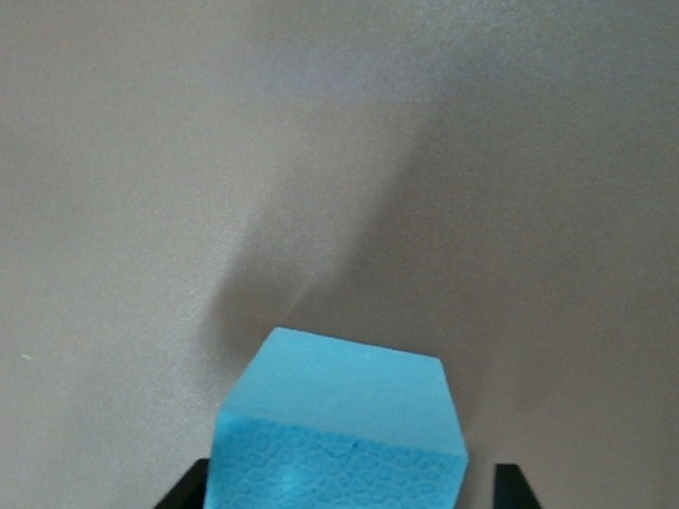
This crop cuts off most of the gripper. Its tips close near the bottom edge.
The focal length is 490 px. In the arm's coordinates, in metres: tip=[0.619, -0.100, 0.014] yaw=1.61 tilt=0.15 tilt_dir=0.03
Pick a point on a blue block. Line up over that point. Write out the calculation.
Blue block: at (338, 465)
Spot straight below the gripper: (358, 491)
Offset right in the image ~ -0.001 m
Offset up in the image ~ 0.036 m
Image right, in the arm's axes = (cos(yaw), sin(yaw)) = (cos(1.61), sin(1.61)) = (-0.039, 0.999)
Image up, in the arm's axes = (-sin(yaw), cos(yaw)) = (-0.999, -0.039)
Move = offset right * image right + offset up * image up = -0.001 * (-0.039, 0.999) + 0.036 * (-0.999, -0.039) = (-0.036, -0.002) m
Target = tip + move = (0.619, -0.100) + (-0.036, -0.002) = (0.583, -0.102) m
Distance to move = sqrt((-0.036)**2 + (-0.002)**2) = 0.036 m
Lined up before the move (within 0.02 m)? 0.036 >= 0.02, so no
